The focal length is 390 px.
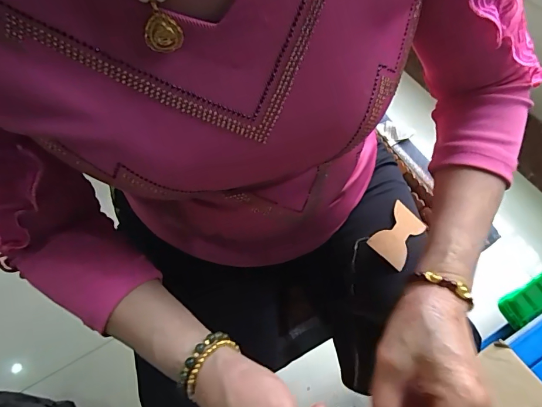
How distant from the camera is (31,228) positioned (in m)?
0.304

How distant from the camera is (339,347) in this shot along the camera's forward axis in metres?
0.518

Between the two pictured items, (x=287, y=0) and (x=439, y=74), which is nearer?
(x=287, y=0)

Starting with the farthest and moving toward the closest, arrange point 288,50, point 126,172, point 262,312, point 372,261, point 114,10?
point 262,312 > point 372,261 > point 126,172 > point 288,50 > point 114,10

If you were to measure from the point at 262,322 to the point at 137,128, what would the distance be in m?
0.344

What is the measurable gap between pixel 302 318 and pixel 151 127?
1.209 ft

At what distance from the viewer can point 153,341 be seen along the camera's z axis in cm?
28.2

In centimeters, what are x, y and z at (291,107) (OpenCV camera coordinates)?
(1.3, -5.9, 23.8)

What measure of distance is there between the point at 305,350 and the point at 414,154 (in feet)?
1.092

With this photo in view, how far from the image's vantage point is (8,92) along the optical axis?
0.207 meters

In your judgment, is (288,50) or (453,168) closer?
(288,50)

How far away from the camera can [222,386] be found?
0.814 ft

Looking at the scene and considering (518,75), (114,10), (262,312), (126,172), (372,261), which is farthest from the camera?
(262,312)

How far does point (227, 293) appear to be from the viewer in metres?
0.501

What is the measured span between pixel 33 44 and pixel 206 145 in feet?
0.320

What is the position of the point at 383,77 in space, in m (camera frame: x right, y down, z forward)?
(0.071, -0.078, 0.237)

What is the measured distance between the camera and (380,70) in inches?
9.18

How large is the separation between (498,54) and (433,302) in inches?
7.46

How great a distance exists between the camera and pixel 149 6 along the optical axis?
0.191m

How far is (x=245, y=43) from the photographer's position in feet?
0.687

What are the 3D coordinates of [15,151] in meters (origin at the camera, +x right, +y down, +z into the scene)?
(-0.160, -0.033, 0.259)

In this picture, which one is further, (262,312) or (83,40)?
(262,312)

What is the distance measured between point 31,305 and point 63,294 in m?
1.762
